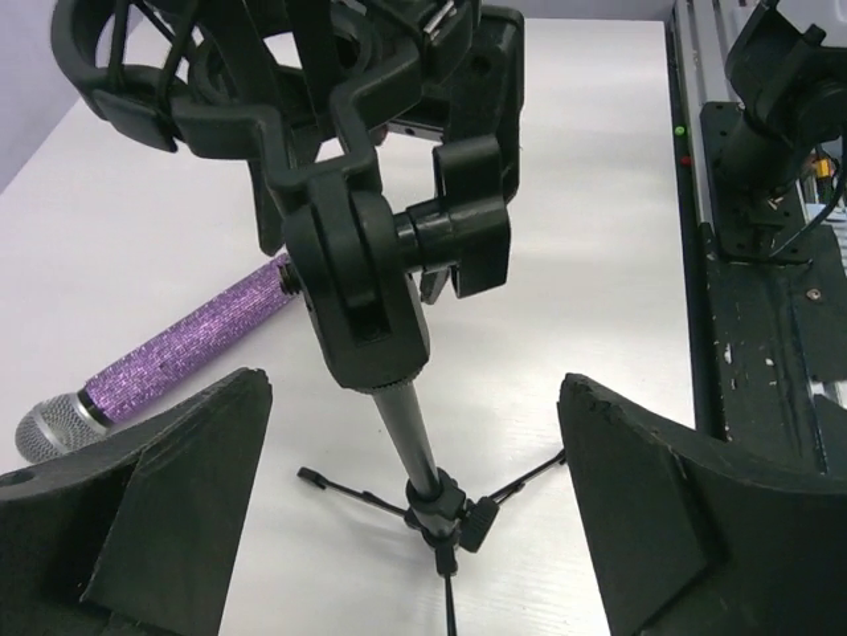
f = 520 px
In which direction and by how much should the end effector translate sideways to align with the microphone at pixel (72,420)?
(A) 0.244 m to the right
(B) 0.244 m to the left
B
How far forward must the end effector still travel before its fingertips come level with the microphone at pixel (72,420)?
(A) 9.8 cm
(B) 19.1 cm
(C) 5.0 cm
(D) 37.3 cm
A
